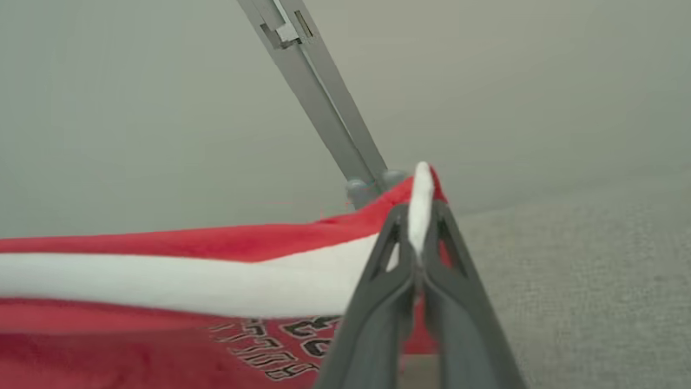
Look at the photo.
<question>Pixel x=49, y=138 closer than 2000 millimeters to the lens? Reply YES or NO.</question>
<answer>YES</answer>
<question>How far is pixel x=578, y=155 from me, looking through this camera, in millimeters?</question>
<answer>568 millimeters</answer>
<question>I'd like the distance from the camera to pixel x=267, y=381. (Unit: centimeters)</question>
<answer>21.8 centimeters</answer>
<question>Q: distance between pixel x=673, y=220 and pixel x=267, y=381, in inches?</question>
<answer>9.6 inches</answer>
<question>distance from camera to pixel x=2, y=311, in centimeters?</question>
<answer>16.2 centimeters</answer>
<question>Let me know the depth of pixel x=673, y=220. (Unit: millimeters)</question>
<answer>229 millimeters</answer>
